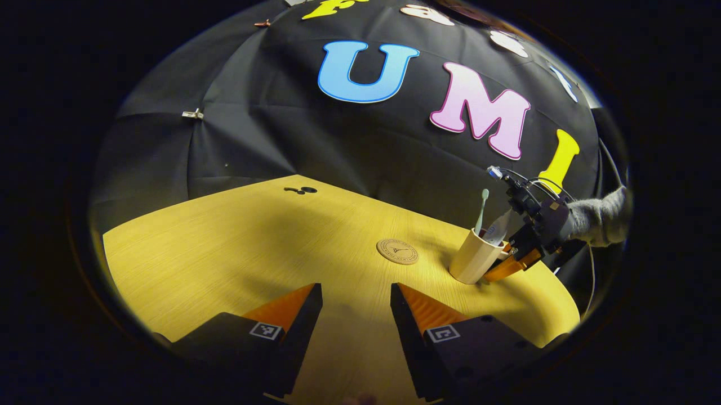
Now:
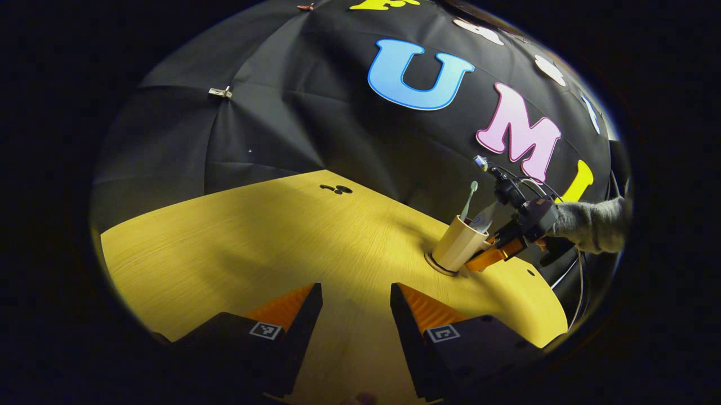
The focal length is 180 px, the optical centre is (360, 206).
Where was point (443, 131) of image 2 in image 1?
[397, 120]
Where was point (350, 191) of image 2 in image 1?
[315, 191]
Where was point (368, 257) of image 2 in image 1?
[308, 244]
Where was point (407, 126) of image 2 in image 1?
[361, 122]
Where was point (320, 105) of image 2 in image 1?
[281, 115]
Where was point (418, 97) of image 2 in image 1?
[366, 91]
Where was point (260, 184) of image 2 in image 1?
[229, 191]
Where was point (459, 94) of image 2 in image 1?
[407, 81]
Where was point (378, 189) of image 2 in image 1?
[348, 187]
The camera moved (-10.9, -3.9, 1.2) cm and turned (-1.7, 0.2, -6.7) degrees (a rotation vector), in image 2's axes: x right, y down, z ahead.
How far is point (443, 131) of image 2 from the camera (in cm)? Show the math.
Same point in image 1: (397, 120)
Lens distortion: too large to triangulate
Depth ≈ 47.7 cm
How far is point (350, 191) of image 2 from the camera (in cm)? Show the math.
Same point in image 1: (315, 191)
Lens distortion: small
With the camera's turn undone = (315, 191) rotated by (1.7, -0.2, 6.7) degrees = (317, 180)
Shift in x = 317 − 350 = -33 px
Pixels from centre = 317 − 360 = -43 px
Depth = (focal length × move right − pixels from centre × move ahead) / shift = (180 × (-10.9) − (-43) × 1.2) / (-33) = (-1962 − (-51.6)) / (-33) = -1910.4 / (-33) = 57.9 cm
